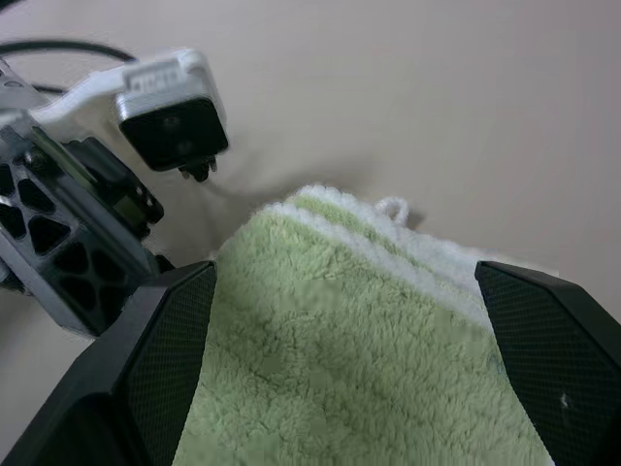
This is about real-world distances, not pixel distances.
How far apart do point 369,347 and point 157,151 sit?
4.77 inches

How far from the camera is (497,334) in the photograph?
0.307 ft

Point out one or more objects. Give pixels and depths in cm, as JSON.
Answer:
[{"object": "single small white loop tag", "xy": [391, 207], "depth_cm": 19.6}]

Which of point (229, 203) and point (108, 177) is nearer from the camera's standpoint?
point (108, 177)

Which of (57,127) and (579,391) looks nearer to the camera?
(579,391)

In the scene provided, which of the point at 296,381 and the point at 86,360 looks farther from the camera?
the point at 296,381

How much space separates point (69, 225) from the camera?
0.106m

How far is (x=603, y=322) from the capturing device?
0.217 ft

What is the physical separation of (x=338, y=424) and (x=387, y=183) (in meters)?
0.131

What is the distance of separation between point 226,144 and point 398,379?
0.123 meters

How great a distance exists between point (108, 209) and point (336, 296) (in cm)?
8.4

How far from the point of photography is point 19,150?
0.369 feet

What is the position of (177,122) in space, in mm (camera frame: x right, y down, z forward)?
(-54, -47, 161)

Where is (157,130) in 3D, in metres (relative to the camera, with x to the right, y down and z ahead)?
(-0.062, -0.043, 0.160)

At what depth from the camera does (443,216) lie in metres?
0.190

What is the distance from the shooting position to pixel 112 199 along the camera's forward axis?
14.9cm

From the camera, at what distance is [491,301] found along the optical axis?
0.097 m

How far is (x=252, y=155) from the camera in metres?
0.244
